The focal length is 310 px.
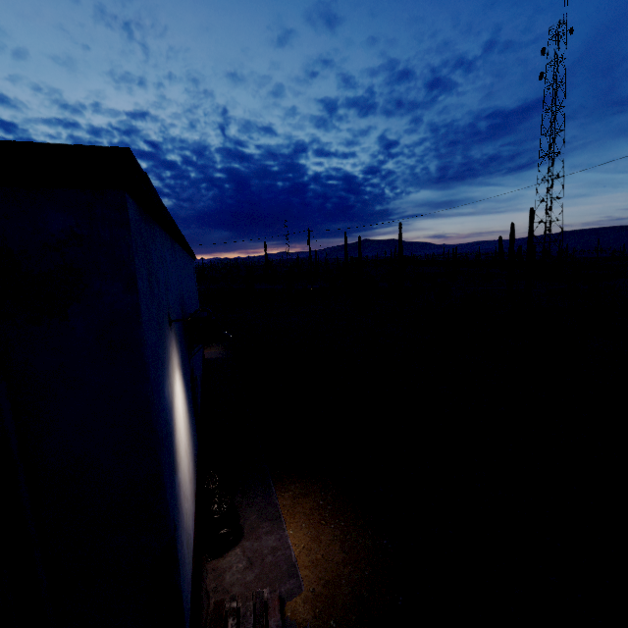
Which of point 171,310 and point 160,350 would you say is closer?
point 160,350

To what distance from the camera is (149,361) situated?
2.52 meters

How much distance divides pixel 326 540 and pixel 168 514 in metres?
3.22

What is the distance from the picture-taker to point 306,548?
4758 millimetres

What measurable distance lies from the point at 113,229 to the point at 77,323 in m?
0.73

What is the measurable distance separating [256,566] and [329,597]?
1110mm

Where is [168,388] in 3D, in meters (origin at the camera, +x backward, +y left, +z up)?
(-3.30, 1.53, -0.78)

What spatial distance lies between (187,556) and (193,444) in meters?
2.12

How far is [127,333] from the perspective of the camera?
2.38 m

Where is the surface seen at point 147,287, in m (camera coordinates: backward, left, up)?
(-2.76, 1.46, 0.23)

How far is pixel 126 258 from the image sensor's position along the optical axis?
7.60 ft

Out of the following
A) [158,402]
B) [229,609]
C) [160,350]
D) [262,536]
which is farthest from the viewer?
[262,536]

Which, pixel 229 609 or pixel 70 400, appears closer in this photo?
pixel 70 400

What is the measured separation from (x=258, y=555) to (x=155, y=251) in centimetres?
452

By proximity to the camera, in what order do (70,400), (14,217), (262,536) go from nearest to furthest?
1. (14,217)
2. (70,400)
3. (262,536)

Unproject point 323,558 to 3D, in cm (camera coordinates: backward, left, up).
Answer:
(-455, -14, -355)

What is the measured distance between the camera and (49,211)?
2.14 m

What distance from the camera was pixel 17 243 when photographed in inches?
82.8

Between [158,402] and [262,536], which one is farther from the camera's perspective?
[262,536]

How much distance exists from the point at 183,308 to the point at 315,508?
14.4ft

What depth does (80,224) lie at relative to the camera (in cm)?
220

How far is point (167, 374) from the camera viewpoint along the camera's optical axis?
334 cm

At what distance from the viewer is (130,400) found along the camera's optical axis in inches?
96.1
